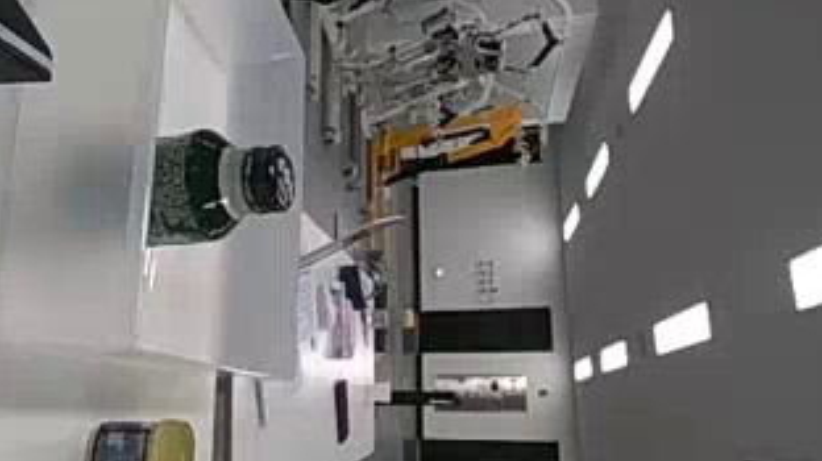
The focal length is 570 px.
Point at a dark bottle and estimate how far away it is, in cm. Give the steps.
Location: (222, 183)
Opposite edges: (221, 138), (221, 235)
Apparent size = 235 - 138 = 97 px
True size ≈ 5.5 cm
Depth = focal length * true size / apparent size = 570 * 5.5 / 97 = 32.3 cm
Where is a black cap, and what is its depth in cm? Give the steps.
Location: (270, 167)
Opposite edges: (270, 148), (270, 212)
Apparent size = 212 - 148 = 64 px
True size ≈ 3.5 cm
Depth = focal length * true size / apparent size = 570 * 3.5 / 64 = 31.2 cm
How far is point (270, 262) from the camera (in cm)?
54.9
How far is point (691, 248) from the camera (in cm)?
415.3
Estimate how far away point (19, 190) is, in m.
0.304
